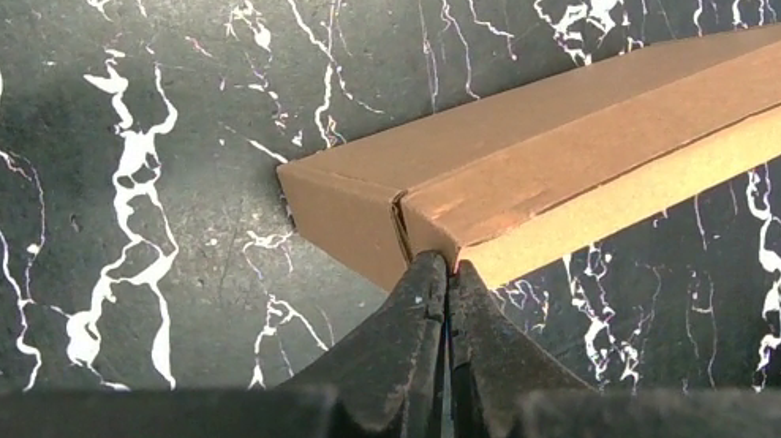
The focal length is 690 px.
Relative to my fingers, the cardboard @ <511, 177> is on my right.
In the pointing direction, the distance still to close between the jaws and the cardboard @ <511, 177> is 2.5 cm.
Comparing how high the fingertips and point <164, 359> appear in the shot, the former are higher.
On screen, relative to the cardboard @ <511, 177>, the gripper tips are lower.
